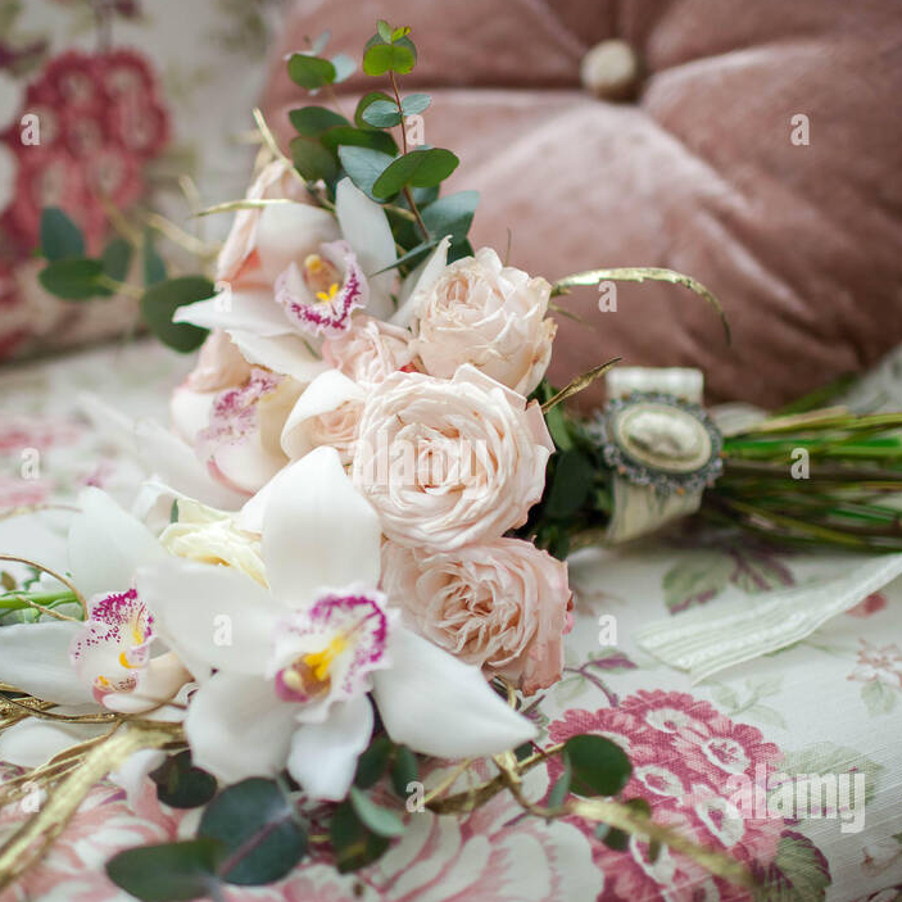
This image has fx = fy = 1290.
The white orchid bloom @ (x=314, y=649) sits 365 mm from the camera.
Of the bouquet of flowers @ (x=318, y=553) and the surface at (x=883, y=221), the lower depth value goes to the bouquet of flowers @ (x=318, y=553).
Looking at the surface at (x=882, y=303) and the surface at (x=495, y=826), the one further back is the surface at (x=882, y=303).
